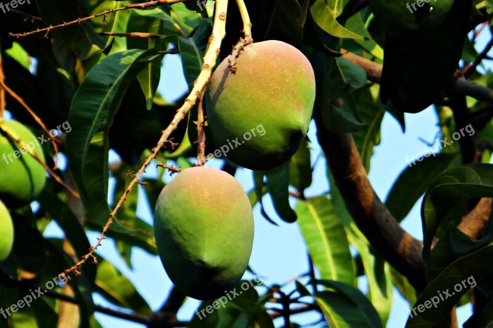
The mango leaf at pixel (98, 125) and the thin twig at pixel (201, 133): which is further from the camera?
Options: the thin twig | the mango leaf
the mango leaf

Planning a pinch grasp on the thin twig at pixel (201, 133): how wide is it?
0.6 centimeters.

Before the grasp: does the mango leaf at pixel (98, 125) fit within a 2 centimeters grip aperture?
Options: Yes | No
No

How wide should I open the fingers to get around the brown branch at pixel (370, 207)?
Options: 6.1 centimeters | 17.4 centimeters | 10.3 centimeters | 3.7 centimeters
3.7 centimeters

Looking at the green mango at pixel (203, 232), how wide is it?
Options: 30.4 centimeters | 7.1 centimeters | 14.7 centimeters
7.1 centimeters

